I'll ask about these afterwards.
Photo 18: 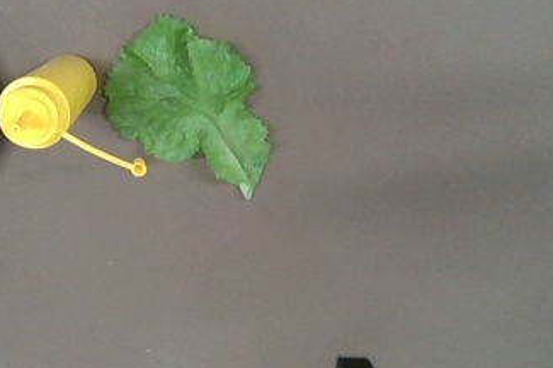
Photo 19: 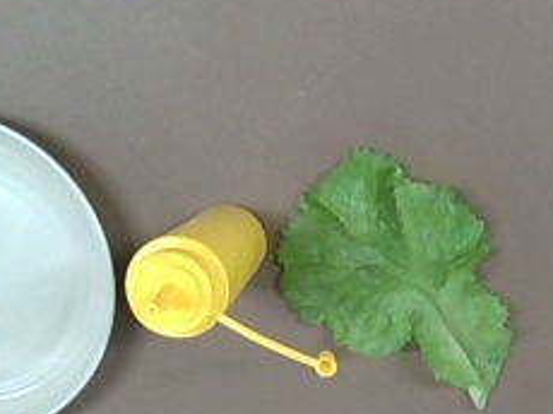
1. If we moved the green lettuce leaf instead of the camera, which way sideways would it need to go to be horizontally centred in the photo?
left
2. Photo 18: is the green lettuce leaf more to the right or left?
left
